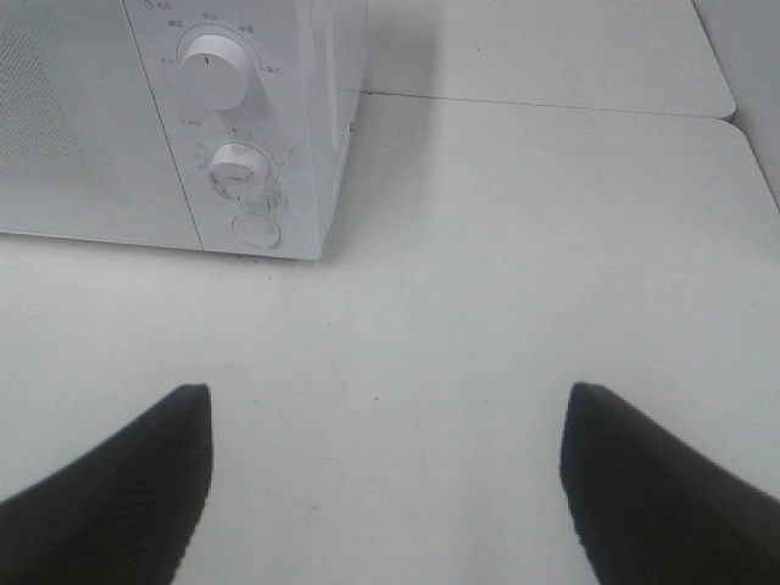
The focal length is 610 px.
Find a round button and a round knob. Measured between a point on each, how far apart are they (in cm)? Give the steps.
Round button: pixel (256, 230), depth ≈ 45.2 cm
Round knob: pixel (217, 70), depth ≈ 32.8 cm
Offset in the image plane ≈ 7.9 cm
Depth offset = 45.2 - 32.8 = 12.4 cm
Distance = √(offset in the image plane² + depth offset²) = √(7.9² + 12.4²) = 14.7 cm
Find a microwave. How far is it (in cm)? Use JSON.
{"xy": [188, 124], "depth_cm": 38.0}
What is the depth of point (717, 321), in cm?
47.1
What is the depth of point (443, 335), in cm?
45.3
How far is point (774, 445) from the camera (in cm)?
40.8
